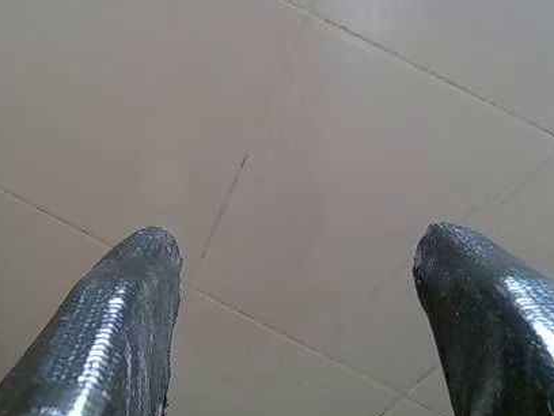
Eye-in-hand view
How far is the spot at pixel column 493, row 205 from me, looking through this camera? Use a full sentence.
Answer:
The depth of the spot at pixel column 493, row 205 is 32 cm.
how far apart the spot at pixel column 463, row 339 and the spot at pixel column 190, row 161
Reply in plain English.
Answer:
Straight-line distance, the spot at pixel column 463, row 339 to the spot at pixel column 190, row 161: 31 cm.
Can you measure the spot at pixel column 493, row 205 to the spot at pixel column 132, row 212? Use a full sentence.
Answer:
The distance separating the spot at pixel column 493, row 205 and the spot at pixel column 132, row 212 is roughly 25 cm.
How far is the spot at pixel column 444, row 337 from me, looking through this camera? Use a full sentence.
Answer:
The spot at pixel column 444, row 337 is at a depth of 9 cm.
What's the depth to the spot at pixel column 132, row 212? Use a full sentence.
Answer:
The depth of the spot at pixel column 132, row 212 is 41 cm.
Give me the direct distance from the spot at pixel column 152, row 36 to the spot at pixel column 444, row 337. Use a full sentence.
Answer:
The distance of the spot at pixel column 152, row 36 from the spot at pixel column 444, row 337 is about 28 cm.
Determine whether the spot at pixel column 152, row 36 or the spot at pixel column 183, row 200 is closer to the camera. Use a full sentence.
Answer:
Looking at the spot at pixel column 152, row 36 and the spot at pixel column 183, row 200, what sits nearer the lens is the spot at pixel column 152, row 36.
